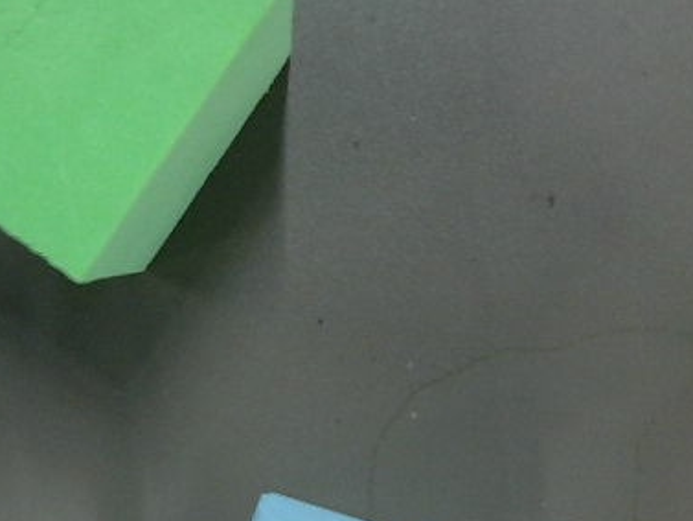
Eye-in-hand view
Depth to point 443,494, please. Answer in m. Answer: around 0.197 m
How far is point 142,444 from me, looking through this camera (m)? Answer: around 0.193 m
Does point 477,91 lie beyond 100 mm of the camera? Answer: yes
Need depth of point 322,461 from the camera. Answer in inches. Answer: around 7.7 in
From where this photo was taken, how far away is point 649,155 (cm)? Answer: around 19.8 cm
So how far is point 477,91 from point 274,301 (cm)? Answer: around 6.7 cm
